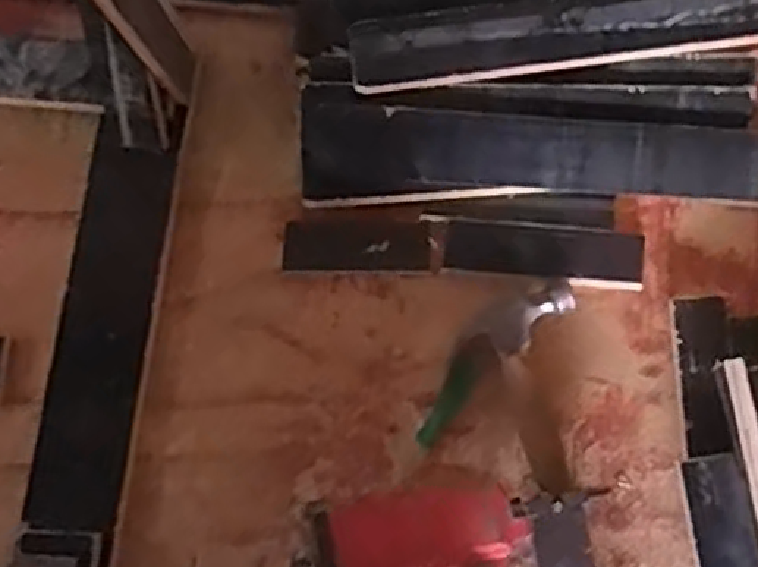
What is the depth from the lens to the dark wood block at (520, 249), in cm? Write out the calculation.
Opposite edges: (444, 244), (642, 264)
Real size across the view ≈ 17.8 cm
Size in pixels = √((642 − 444)² + (264 − 244)²) = 199 px
Focal length ≈ 920 px
Depth = focal length × real size ÷ size in pixels = 920 × 17.8 ÷ 199 = 82.3 cm
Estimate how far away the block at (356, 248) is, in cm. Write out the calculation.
Opposite edges: (283, 246), (431, 246)
Real size across the view ≈ 13.5 cm
Size in pixels = 431 − 283 = 148 px
Depth = focal length × real size ÷ size in pixels = 920 × 13.5 ÷ 148 = 83.9 cm
